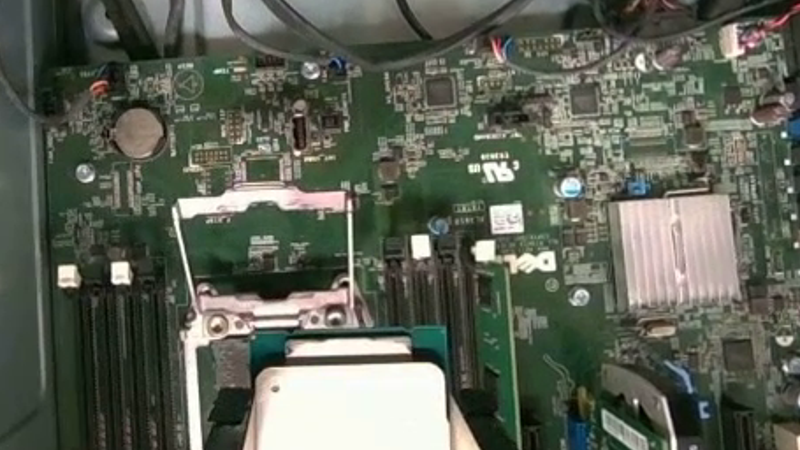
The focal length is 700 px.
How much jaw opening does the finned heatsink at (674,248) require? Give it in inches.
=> About 1.8 in.
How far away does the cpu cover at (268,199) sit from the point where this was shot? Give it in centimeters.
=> Estimated at 28.1 cm.
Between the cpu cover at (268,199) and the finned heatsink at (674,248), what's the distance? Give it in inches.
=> Around 6.3 in.
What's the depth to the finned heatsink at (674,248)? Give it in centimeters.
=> Roughly 26.9 cm.
